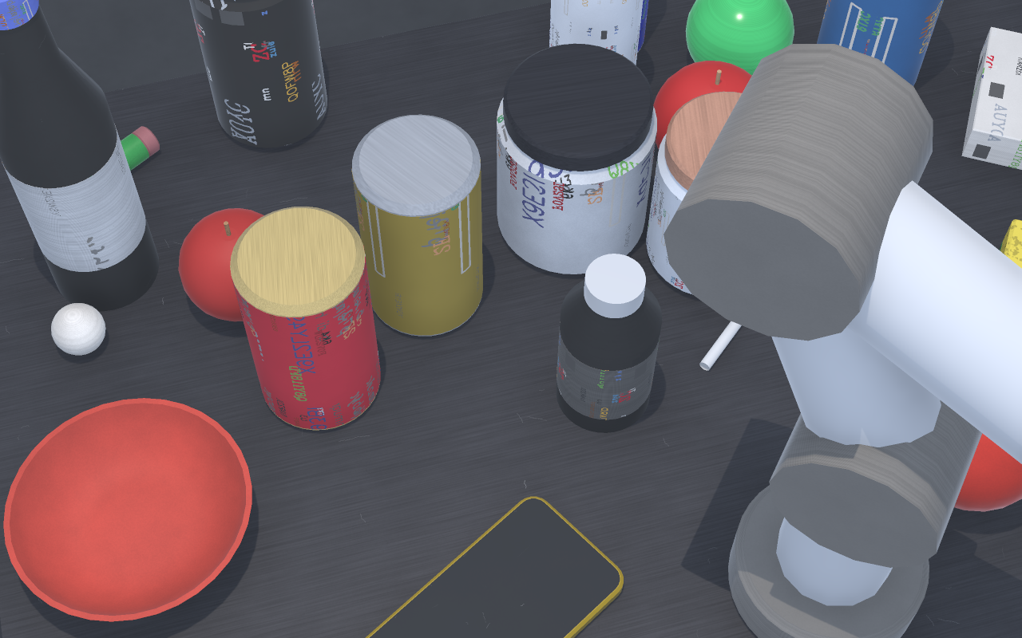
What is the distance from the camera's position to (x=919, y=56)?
922 mm

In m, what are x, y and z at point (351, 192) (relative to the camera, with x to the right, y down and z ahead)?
(-0.096, -0.076, 0.915)

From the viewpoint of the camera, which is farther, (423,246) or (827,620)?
(423,246)

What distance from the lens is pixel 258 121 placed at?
35.61 inches

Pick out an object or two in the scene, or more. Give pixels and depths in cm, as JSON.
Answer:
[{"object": "bottle", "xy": [608, 346], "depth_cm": 75.8}]

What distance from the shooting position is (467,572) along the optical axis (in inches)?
30.44

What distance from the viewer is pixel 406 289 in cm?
81.6

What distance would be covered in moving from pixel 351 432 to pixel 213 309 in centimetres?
10.2

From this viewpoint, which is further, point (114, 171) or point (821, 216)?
point (114, 171)

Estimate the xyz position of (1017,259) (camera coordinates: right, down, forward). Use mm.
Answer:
(286, -34, 856)

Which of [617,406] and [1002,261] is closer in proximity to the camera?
[1002,261]

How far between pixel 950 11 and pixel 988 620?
42.6cm

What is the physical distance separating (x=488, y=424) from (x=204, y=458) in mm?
153

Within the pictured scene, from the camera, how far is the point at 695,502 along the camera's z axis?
80.4 centimetres

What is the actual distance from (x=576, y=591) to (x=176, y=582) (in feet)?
0.667

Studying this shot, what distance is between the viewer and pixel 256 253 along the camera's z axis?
74.1 centimetres

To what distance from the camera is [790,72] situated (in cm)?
54.0

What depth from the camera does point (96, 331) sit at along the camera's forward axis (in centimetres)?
83.6
